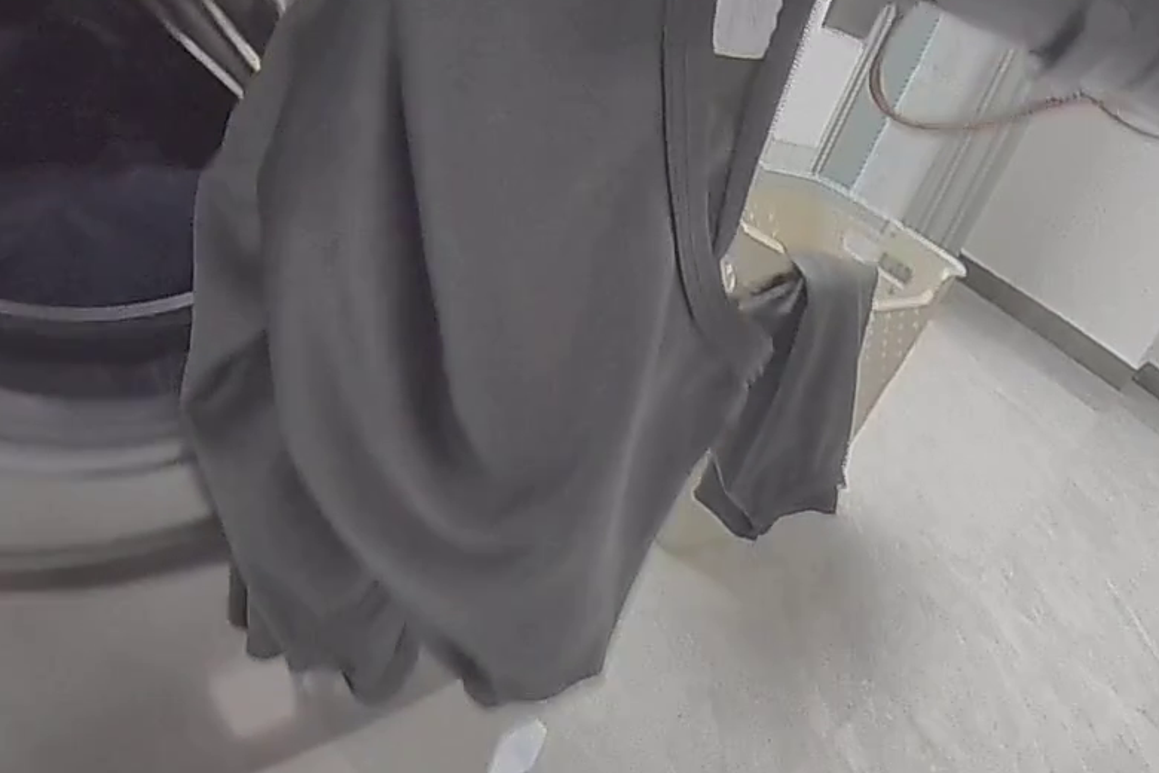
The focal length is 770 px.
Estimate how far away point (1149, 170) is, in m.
1.949
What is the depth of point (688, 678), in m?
0.682
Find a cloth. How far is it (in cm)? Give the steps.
Pixel: (782, 457)
Endpoints: (756, 537), (830, 256)
Apparent size = sqrt((830 - 756)^2 + (537 - 256)^2) = 291 px
Real size: about 26.1 cm
Distance from the camera = focal length * real size / apparent size = 770 * 26.1 / 291 = 69.1 cm
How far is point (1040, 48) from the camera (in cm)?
16.8
